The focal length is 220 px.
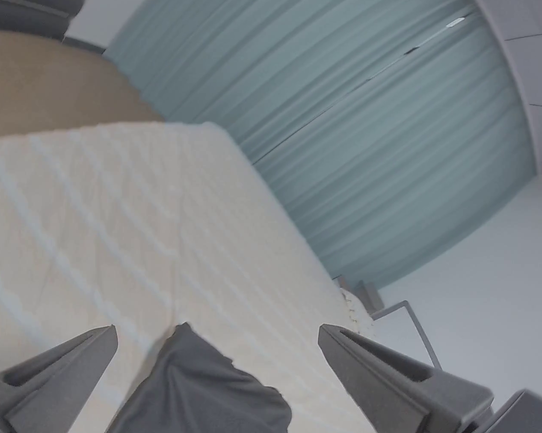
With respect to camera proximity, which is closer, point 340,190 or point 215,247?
point 215,247

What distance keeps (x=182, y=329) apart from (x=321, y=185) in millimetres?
1617

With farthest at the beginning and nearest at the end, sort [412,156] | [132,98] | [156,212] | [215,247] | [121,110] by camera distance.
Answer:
[412,156], [132,98], [121,110], [215,247], [156,212]

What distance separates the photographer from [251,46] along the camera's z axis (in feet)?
4.527

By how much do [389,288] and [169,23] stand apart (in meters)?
3.019

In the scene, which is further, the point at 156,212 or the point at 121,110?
the point at 121,110

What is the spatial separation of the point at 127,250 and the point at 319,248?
5.916 feet

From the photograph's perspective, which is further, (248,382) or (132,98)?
(132,98)

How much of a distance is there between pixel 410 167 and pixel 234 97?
4.749 ft

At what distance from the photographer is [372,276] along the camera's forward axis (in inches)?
81.71

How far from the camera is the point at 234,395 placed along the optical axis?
27.0cm

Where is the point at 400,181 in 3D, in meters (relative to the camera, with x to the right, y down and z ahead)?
(1.034, -0.277, 1.703)

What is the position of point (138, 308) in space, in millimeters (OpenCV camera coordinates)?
(-164, 120, 236)

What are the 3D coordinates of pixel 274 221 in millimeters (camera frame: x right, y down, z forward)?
(20, 24, 1123)

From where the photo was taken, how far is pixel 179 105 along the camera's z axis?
1.530 m

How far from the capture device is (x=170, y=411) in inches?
7.02

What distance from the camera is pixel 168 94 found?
149.6cm

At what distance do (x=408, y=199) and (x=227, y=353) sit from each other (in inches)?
74.80

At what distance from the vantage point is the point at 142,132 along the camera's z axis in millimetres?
472

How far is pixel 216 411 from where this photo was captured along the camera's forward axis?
0.227 meters

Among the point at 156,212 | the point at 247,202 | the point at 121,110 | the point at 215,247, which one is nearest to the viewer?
the point at 156,212

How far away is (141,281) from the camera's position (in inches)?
10.35

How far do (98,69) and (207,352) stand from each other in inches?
79.68
